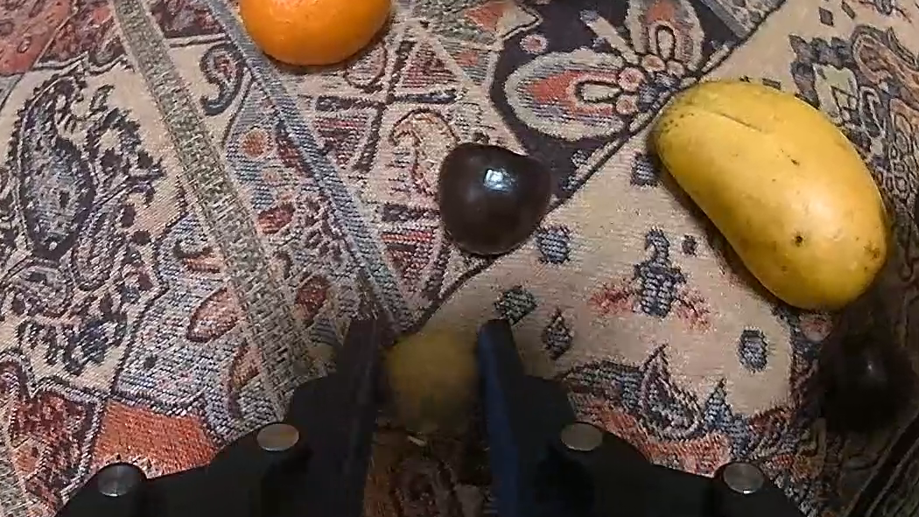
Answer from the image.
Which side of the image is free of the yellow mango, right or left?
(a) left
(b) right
a
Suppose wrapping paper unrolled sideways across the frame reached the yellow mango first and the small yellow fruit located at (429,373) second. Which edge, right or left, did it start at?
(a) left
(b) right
b
